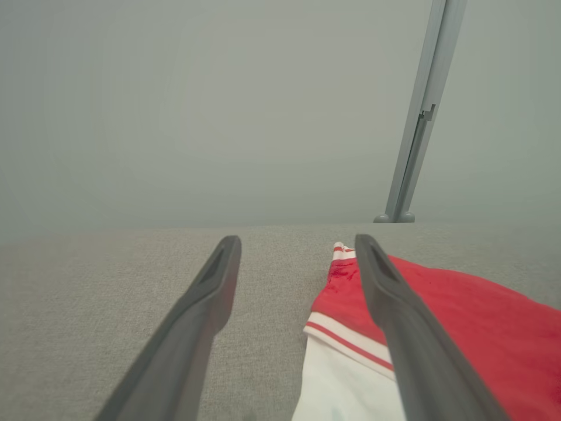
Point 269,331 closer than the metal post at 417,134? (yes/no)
yes
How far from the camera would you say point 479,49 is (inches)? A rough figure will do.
22 in
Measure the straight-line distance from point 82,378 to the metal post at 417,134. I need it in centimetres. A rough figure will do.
70 cm
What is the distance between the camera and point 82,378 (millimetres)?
178 mm
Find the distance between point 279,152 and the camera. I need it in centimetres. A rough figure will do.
61 cm
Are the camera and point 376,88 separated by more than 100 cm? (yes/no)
no
